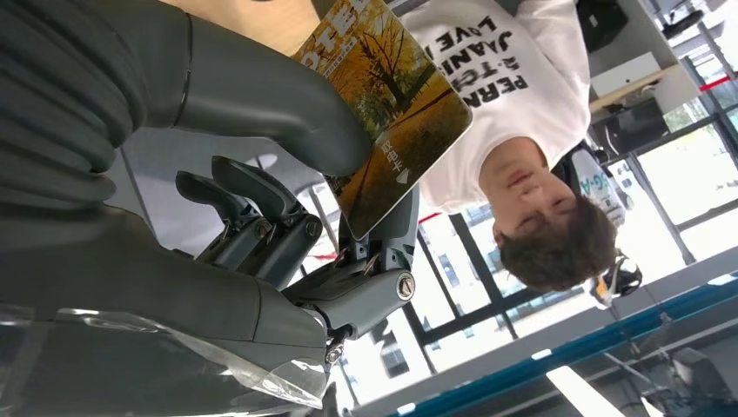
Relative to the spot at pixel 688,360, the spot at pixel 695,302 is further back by 1.43 meters.
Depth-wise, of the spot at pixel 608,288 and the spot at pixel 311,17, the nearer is the spot at pixel 311,17.
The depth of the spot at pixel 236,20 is 0.49 meters.
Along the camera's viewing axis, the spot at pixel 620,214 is 1.61 meters out.
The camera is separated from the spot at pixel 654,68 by 1.86 meters.
